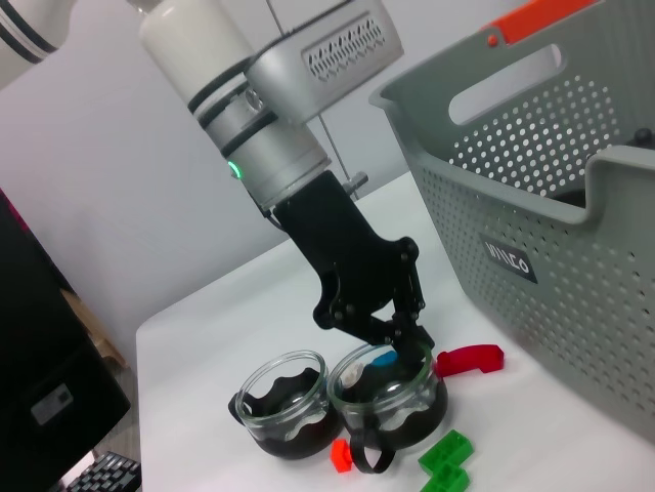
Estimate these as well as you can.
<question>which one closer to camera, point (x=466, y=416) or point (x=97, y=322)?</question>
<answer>Point (x=466, y=416) is nearer.</answer>
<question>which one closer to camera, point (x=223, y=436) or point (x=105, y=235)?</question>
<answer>Point (x=223, y=436) is nearer.</answer>
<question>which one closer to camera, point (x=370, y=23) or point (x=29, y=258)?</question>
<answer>Point (x=370, y=23) is nearer.</answer>
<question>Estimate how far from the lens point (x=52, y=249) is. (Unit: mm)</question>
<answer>It's roughly 796 millimetres from the lens.</answer>
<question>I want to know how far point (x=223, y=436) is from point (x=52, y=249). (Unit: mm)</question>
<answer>Roughly 405 millimetres in a straight line.</answer>
